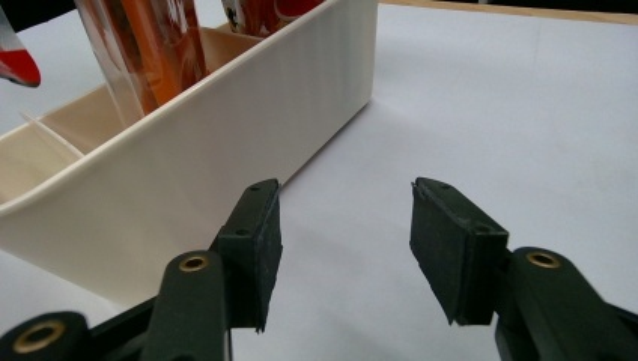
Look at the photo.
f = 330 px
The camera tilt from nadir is 44 deg.
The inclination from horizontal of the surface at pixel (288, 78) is 86 deg.
